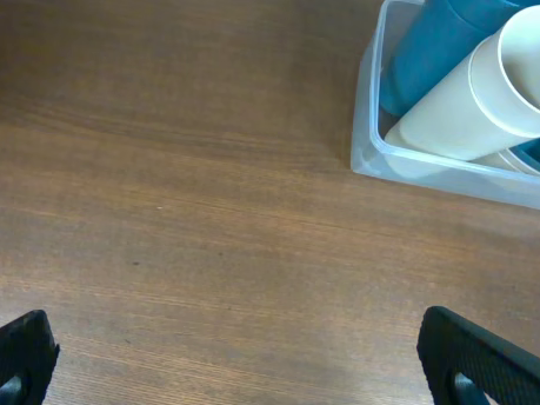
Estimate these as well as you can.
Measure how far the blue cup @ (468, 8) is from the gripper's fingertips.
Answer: 32.8 cm
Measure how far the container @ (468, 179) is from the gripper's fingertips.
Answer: 38.4 cm
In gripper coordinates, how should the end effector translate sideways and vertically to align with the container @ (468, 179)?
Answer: right: 23.6 cm; down: 8.8 cm
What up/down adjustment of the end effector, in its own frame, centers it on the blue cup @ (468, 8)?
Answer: up: 7.2 cm
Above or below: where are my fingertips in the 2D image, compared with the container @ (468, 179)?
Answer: below
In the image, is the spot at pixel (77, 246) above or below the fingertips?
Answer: above
